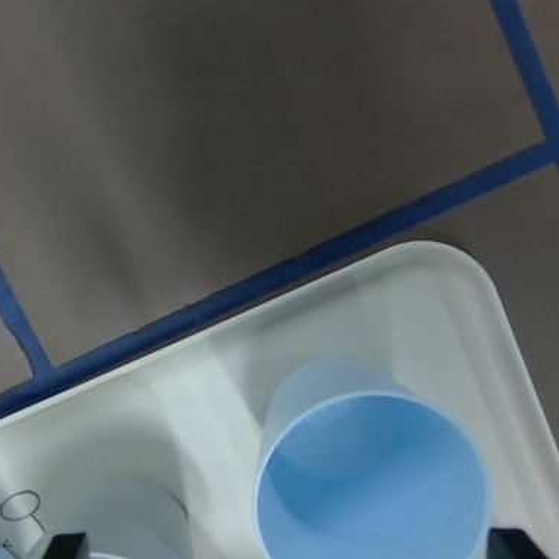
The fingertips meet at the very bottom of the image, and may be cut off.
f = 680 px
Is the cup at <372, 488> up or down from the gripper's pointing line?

Down.

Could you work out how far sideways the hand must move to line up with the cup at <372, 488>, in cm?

4.1 cm right.

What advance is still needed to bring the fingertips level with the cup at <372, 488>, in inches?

3.8 in.

